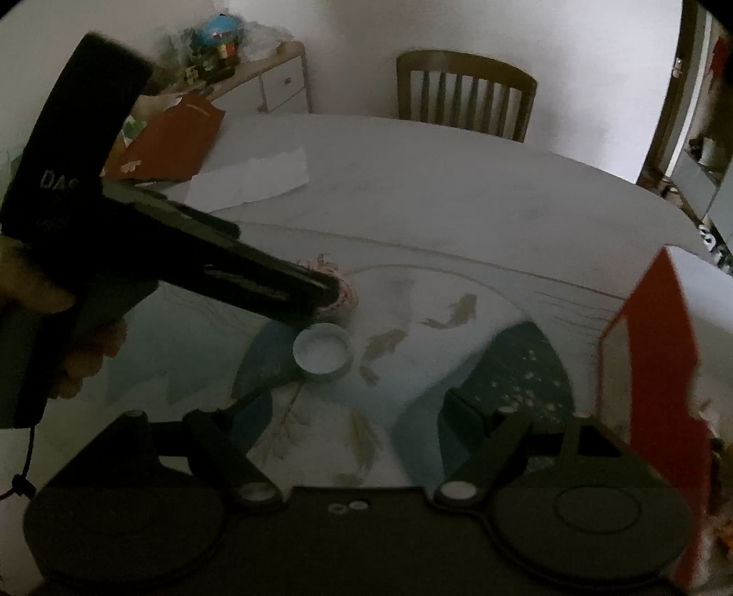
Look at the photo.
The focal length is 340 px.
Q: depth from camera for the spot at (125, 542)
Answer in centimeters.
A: About 3.5 centimeters.
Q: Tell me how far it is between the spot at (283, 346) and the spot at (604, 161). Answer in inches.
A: About 50.2 inches.
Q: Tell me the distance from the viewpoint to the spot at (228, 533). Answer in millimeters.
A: About 43 millimeters.
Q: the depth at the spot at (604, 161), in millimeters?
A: About 901 millimeters.
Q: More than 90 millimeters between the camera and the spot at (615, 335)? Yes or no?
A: Yes.
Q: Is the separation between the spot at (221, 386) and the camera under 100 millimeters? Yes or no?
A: No.
